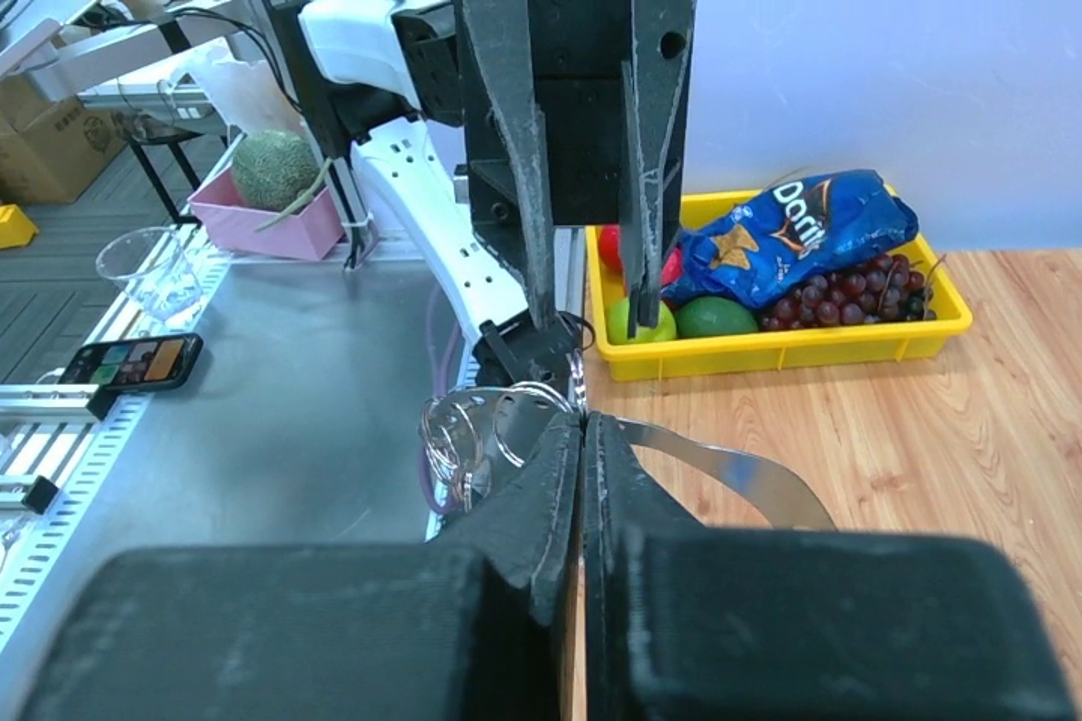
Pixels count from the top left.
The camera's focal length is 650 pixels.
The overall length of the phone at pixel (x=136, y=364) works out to 15.2 cm.
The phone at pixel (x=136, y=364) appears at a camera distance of 71.2 cm.
